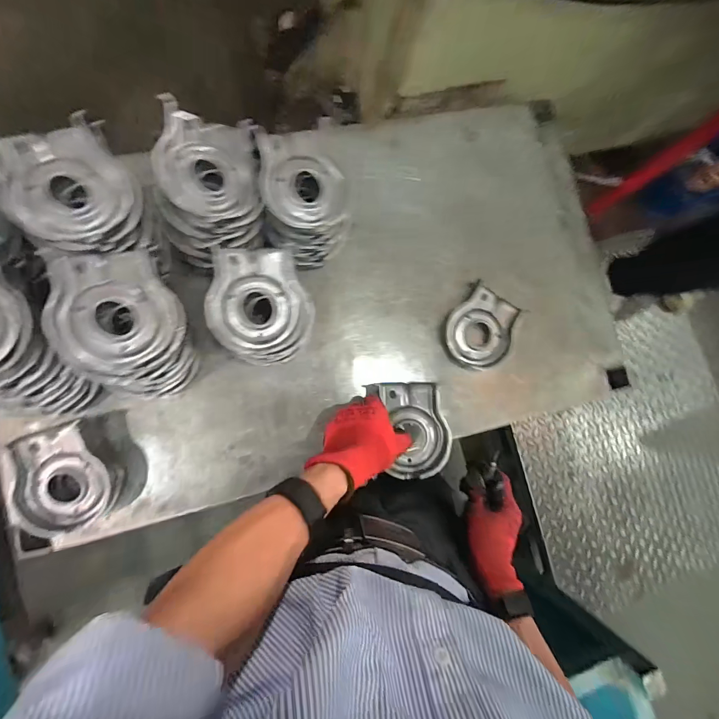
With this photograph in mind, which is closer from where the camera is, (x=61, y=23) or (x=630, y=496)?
(x=630, y=496)

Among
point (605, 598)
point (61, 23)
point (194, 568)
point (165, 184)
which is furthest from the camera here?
point (61, 23)

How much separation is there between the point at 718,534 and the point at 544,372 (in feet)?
3.270

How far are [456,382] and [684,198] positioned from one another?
0.981 metres

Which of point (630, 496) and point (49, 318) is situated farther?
point (630, 496)

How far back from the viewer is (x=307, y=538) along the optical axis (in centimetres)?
30.4

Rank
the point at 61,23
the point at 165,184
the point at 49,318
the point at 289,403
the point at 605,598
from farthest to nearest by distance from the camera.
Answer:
the point at 61,23
the point at 605,598
the point at 289,403
the point at 165,184
the point at 49,318

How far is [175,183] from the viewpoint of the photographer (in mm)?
390

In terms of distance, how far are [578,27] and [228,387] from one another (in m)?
0.943

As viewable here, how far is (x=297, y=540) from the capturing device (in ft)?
0.968

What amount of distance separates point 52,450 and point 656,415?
1.373 m

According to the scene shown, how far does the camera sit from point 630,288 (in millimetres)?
1207

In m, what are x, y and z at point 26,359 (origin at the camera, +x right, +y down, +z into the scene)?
(-0.321, 0.000, 0.348)

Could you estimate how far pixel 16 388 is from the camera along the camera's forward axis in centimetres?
35.9

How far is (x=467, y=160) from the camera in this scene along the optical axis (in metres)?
0.561

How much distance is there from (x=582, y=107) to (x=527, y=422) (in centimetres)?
77.2

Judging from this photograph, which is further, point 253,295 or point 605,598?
point 605,598

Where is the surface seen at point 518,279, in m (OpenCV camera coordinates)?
(0.244, -0.124, 0.555)

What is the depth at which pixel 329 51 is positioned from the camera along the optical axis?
1.044 m

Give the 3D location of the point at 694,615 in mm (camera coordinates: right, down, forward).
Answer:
(977, 747, 1053)

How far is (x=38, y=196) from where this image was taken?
0.363 metres

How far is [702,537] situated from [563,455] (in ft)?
1.575

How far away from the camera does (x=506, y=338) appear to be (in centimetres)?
53.8
